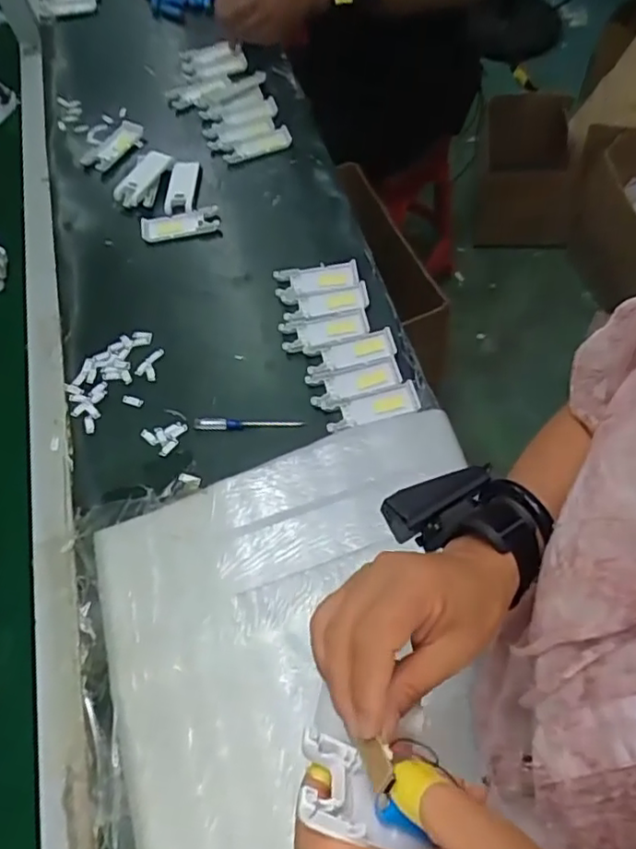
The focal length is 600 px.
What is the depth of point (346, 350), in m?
0.71
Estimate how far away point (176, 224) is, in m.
0.83
